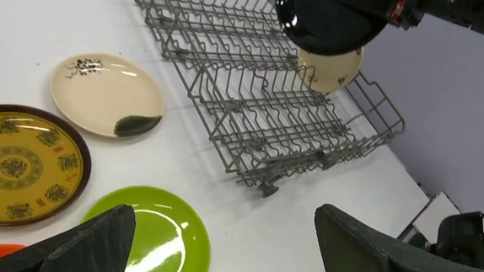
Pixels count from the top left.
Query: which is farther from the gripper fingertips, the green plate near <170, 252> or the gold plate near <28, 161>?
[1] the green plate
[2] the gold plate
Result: [2]
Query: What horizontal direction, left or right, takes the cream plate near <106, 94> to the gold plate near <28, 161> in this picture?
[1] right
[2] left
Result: [2]
